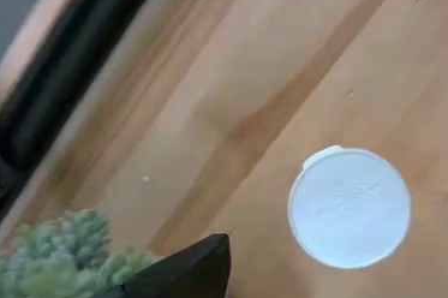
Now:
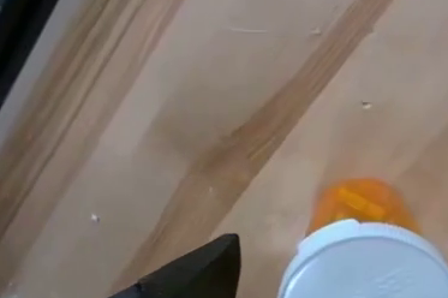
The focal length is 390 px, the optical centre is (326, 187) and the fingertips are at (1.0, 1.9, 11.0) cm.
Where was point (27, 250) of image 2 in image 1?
[92, 204]
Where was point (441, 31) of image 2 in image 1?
[405, 38]
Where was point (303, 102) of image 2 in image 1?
[307, 89]
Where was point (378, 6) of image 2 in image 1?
[363, 20]
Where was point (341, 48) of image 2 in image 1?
[336, 49]
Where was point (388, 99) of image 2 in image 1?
[367, 88]
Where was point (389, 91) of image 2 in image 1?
[368, 82]
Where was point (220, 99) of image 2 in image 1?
[246, 88]
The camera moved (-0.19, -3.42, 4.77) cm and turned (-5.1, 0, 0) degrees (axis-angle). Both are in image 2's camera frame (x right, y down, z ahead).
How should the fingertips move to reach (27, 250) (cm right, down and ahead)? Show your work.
In image 1: (92, 204)
Lens distortion: small
Without the rotation = (92, 204) rotated by (5.1, 0, 0) degrees = (92, 169)
Disparity in y = 169 - 250 = -81 px
Pixels from centre = 169 - 187 = -18 px
Depth = (focal length * move down - pixels from centre * move ahead) / disparity = (390 * (-3.42) - (-18) * 4.77) / (-81) = (-1333.8 - (-85.86)) / (-81) = -1247.94 / (-81) = 15.4 cm
Right of the camera: about -12.0 cm
Down from the camera: about 2.5 cm
Offset = (right, down, depth) - fingertips = (-12.0, 2.5, 15.4) - (1.0, 1.9, 11.0) = (-13.0, 0.6, 4.4) cm
Between the fingers? no
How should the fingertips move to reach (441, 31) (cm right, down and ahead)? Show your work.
In image 1: (405, 38)
Lens distortion: small
Without the rotation = (405, 38) rotated by (5.1, 0, 0) degrees = (408, -3)
Disparity in y = -3 - 31 = -34 px
Pixels from centre = -3 - 187 = -190 px
Depth = (focal length * move down - pixels from centre * move ahead) / disparity = (390 * (-3.42) - (-190) * 4.77) / (-34) = (-1333.8 - (-906.3)) / (-34) = -427.5 / (-34) = 12.6 cm
Right of the camera = (x - centre x) * depth / focal length = (441 - 326) * 12.6 / 390 = 3.7 cm
Down from the camera = (y - centre y) * depth / focal length = (31 - 187) * 12.6 / 390 = -5.0 cm
Offset = (right, down, depth) - fingertips = (3.7, -5.0, 12.6) - (1.0, 1.9, 11.0) = (2.7, -6.9, 1.6) cm
Between the fingers? no
